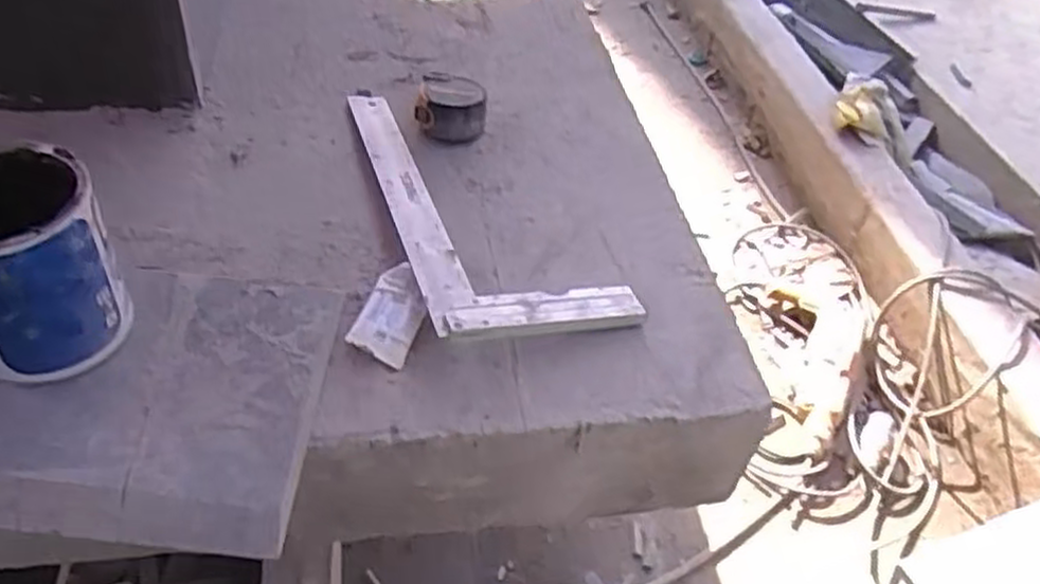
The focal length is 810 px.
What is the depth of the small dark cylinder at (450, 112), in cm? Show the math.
Edge pixels: (414, 108), (487, 108)
Real size: about 7.2 cm
Size in the image = 487 - 414 = 73 px
Distance = focal length * real size / size in the image = 810 * 7.2 / 73 = 79.9 cm
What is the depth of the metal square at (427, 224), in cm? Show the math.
Edge pixels: (347, 96), (642, 322)
Real size: about 32.9 cm
Size in the image = sqrt((642 - 347)^2 + (322 - 96)^2) = 372 px
Distance = focal length * real size / size in the image = 810 * 32.9 / 372 = 71.6 cm
